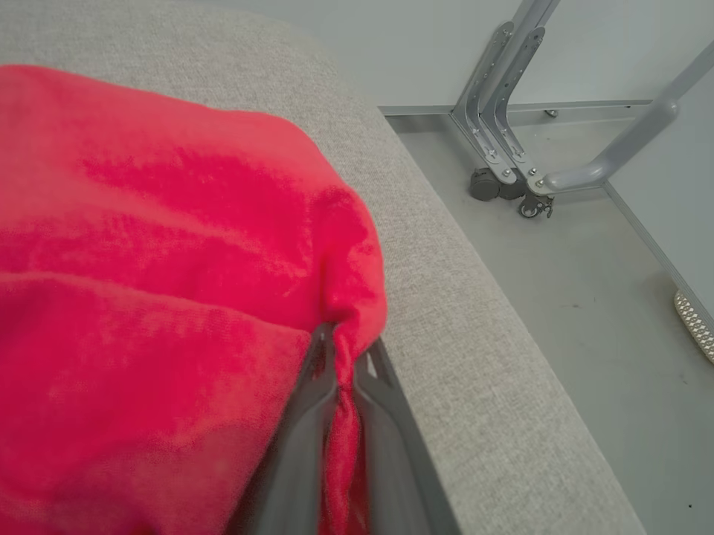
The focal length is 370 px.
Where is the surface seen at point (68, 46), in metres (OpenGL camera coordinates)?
(-0.124, 0.096, -0.155)

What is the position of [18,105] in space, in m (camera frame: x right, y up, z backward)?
(-0.103, 0.050, -0.107)

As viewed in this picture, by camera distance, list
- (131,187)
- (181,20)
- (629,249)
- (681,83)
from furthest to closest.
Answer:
(629,249), (681,83), (181,20), (131,187)

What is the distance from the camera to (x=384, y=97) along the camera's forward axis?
0.694 meters

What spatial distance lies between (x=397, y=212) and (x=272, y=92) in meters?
0.083

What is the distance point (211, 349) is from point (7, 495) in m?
0.049

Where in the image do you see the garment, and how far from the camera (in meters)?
(85, 297), 0.086 meters

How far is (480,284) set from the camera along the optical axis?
0.152 meters

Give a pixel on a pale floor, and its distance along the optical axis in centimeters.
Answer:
(605, 335), 61.5 centimeters

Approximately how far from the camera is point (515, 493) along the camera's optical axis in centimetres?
10.5

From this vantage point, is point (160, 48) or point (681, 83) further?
point (681, 83)

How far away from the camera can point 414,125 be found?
2.584 feet

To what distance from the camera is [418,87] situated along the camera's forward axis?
27.81 inches

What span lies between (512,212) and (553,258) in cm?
11.7

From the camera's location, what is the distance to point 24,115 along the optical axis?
0.106 meters

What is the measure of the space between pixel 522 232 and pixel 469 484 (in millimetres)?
685

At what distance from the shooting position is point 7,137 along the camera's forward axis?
10.1cm

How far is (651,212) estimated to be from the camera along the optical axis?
677 mm
